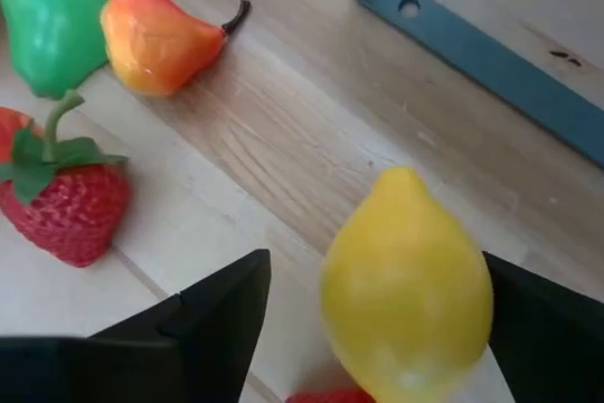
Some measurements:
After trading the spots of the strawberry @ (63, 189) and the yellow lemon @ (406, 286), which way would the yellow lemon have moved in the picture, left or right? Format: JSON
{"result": "left"}
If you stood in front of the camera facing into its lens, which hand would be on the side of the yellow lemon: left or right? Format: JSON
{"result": "left"}
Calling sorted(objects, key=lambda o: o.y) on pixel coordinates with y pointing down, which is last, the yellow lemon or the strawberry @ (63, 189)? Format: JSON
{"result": "the yellow lemon"}
